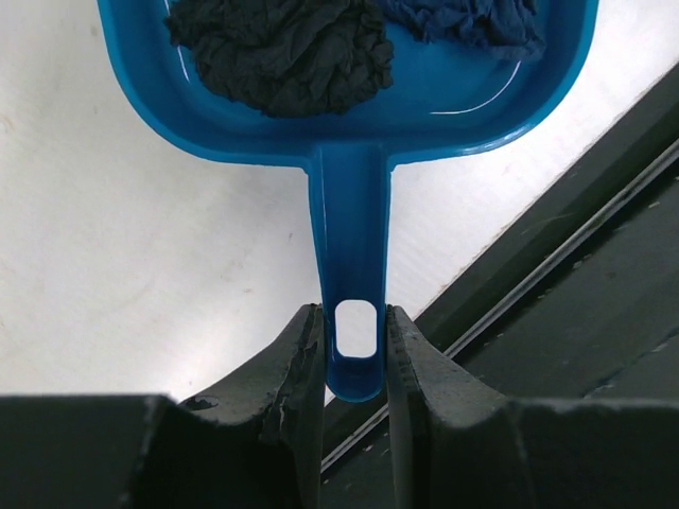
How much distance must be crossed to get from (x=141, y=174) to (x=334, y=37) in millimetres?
103

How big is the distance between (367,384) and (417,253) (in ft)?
0.259

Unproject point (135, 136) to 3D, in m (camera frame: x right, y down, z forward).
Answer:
(-0.081, -0.047, 0.190)

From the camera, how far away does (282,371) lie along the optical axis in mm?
90

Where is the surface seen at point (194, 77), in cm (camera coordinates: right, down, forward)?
(-4.7, -5.7, 15.4)

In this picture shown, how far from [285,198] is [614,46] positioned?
135mm

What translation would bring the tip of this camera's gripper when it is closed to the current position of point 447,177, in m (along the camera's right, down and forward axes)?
(0.035, -0.051, 0.036)

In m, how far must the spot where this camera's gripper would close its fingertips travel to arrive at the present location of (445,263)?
0.068

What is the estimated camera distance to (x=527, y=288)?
213 millimetres

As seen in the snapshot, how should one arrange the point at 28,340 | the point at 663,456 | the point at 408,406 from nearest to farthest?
the point at 663,456
the point at 408,406
the point at 28,340

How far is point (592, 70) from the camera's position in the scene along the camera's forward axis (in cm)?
16.3

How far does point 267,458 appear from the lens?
0.060m

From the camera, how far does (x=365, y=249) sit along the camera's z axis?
0.127m

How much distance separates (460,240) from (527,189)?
3.4 centimetres

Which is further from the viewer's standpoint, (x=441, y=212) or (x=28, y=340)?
(x=28, y=340)

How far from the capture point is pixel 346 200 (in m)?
0.123

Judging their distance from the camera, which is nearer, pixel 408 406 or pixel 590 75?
pixel 408 406

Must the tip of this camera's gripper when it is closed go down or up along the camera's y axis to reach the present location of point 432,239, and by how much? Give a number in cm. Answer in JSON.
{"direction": "up", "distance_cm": 2.7}

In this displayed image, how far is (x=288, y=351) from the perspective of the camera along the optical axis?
0.333ft

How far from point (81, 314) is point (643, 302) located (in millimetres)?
268

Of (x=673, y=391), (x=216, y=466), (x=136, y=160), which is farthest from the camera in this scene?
(x=673, y=391)

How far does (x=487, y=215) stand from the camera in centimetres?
19.0

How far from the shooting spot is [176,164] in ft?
0.636

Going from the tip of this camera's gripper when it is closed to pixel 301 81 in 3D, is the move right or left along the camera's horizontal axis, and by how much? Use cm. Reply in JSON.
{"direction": "left", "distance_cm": 2.0}

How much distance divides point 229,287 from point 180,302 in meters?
0.026

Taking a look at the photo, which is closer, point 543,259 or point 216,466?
point 216,466

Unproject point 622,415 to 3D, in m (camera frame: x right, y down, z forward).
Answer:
(0.021, 0.012, 0.032)
